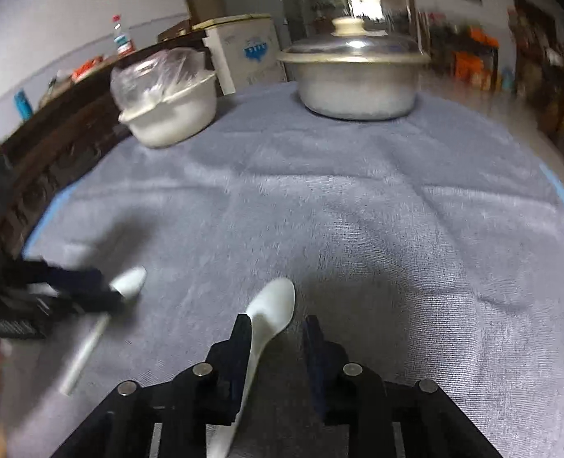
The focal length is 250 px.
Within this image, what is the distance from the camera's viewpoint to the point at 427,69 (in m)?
2.753

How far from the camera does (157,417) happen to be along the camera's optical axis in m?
0.057

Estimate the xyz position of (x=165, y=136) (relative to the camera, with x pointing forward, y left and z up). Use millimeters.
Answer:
(347, 178, 148)

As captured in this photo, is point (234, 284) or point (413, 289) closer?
point (413, 289)

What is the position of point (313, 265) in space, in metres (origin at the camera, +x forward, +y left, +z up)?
(0.159, -0.020, -0.023)

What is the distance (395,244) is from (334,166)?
10.2 cm

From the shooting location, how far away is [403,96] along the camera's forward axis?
0.264 m

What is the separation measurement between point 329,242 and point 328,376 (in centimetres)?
10.6

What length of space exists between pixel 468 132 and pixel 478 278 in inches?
9.65

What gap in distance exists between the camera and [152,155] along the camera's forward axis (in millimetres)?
348

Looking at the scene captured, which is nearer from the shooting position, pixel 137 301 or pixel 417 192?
pixel 137 301

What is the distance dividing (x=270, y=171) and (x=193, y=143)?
0.161m

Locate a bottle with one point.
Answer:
(122, 36)

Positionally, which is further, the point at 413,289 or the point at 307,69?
the point at 307,69

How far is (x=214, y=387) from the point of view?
2.71 inches

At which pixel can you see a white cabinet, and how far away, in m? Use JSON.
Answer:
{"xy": [245, 52], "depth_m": 1.513}

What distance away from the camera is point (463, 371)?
92 millimetres

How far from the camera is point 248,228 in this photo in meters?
0.194

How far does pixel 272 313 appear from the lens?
5.36 inches
